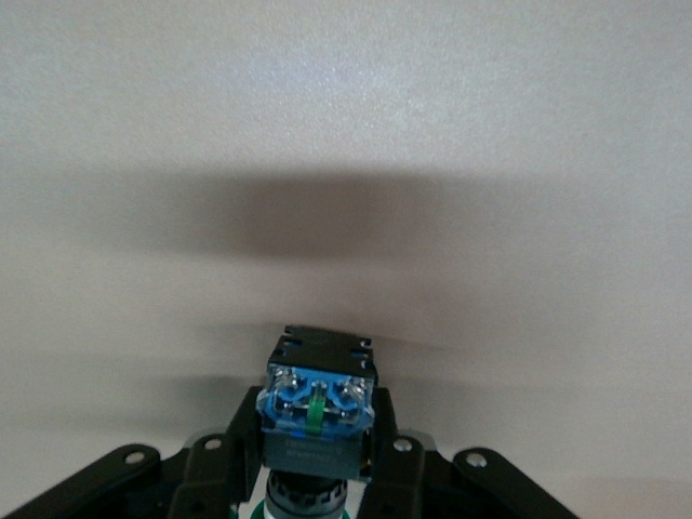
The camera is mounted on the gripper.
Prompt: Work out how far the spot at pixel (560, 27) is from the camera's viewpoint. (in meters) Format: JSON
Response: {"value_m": 0.127}

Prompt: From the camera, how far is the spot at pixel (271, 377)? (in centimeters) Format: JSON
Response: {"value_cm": 13.1}

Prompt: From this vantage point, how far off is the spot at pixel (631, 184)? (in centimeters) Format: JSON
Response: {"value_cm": 13.8}

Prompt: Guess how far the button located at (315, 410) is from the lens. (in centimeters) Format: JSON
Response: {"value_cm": 12.9}

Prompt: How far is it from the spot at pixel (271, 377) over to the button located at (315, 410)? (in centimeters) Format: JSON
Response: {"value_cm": 1.7}

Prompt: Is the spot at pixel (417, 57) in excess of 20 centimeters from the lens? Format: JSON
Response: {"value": false}

